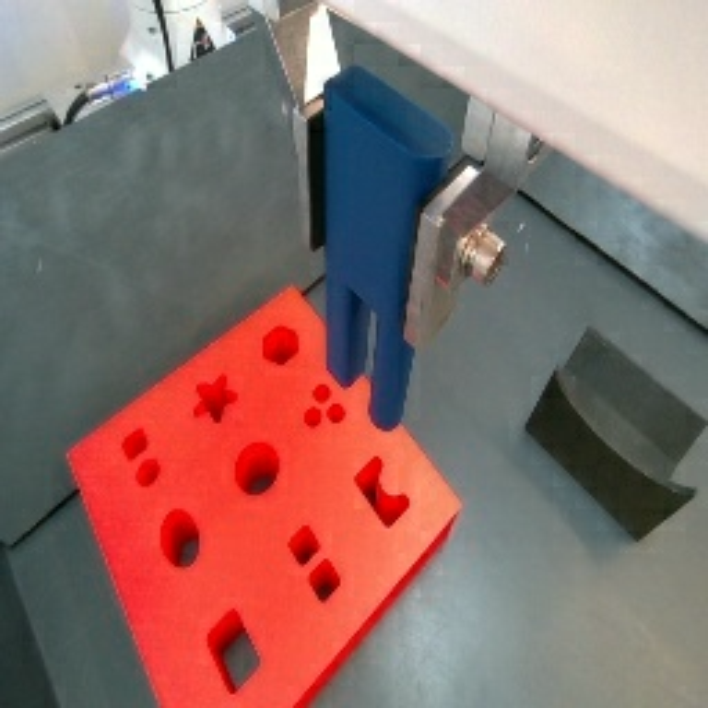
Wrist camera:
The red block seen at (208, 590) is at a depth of 30.8 cm.
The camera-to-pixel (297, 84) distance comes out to 12.2 cm.
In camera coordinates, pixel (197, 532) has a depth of 35.0 cm.
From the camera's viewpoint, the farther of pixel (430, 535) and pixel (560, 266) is pixel (560, 266).
